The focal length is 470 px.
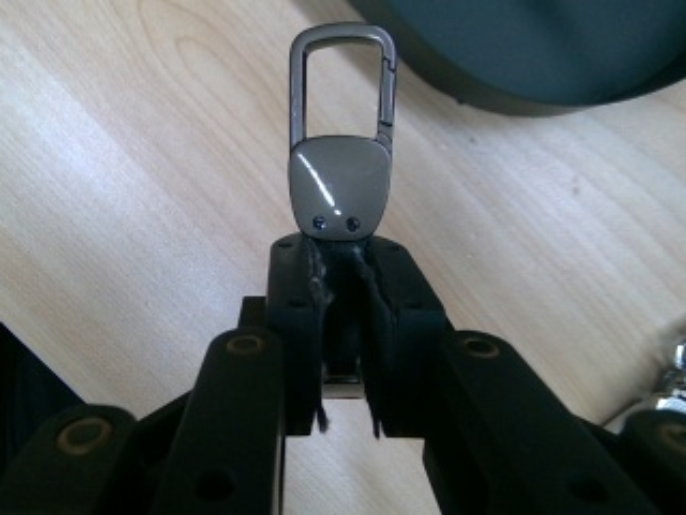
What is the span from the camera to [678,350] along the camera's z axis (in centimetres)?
20.5

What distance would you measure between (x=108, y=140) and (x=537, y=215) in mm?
176

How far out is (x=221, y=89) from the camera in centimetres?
18.0

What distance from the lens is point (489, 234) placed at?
19.7 centimetres

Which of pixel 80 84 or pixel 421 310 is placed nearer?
pixel 421 310

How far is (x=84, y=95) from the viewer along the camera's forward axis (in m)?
0.18

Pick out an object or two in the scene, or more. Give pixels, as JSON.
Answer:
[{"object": "keyring clip", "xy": [337, 181]}]

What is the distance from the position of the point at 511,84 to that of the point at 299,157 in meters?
0.13

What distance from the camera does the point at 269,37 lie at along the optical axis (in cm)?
17.8

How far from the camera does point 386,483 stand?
8.26 inches

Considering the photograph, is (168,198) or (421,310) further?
(168,198)

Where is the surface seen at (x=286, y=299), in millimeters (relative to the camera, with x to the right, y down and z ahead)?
(-10, 7, 80)

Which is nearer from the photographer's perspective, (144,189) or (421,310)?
(421,310)

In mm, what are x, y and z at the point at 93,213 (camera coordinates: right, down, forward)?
(-103, -18, 183)

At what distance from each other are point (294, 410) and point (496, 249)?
14.0 cm

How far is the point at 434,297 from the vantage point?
82 mm

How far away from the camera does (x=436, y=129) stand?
18.9 cm

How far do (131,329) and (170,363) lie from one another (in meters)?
0.02
